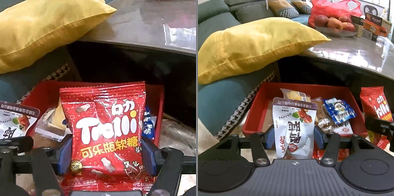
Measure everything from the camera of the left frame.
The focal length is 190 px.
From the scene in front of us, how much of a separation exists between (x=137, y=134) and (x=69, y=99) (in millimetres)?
61

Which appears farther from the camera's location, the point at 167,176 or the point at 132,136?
the point at 132,136

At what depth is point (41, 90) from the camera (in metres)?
0.422

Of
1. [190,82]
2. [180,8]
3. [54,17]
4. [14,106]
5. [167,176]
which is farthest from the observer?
[180,8]

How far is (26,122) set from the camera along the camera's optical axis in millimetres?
217

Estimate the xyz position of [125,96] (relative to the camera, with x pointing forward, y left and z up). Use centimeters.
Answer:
(14.7, -2.2, 0.1)

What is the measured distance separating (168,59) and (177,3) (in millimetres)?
232

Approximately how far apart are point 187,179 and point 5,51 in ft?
1.332

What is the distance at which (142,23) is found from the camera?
1.098 feet

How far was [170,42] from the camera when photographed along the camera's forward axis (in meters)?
0.257

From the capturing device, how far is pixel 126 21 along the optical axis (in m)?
0.368

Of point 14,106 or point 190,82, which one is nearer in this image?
point 14,106

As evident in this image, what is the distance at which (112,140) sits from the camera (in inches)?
5.15

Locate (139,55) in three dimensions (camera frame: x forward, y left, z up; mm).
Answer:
(305, -70, 73)

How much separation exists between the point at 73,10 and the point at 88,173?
0.932ft

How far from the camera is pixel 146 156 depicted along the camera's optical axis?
4.28 inches

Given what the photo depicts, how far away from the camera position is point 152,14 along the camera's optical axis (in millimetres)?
364

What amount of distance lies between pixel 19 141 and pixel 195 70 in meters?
0.251

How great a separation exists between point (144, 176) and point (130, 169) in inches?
0.45

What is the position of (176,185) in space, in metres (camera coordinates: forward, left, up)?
(0.061, -0.029, -0.034)

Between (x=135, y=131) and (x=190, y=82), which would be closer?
(x=135, y=131)

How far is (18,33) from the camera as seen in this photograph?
1.107 ft

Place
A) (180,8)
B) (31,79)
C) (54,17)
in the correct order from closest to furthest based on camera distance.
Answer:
(54,17)
(180,8)
(31,79)
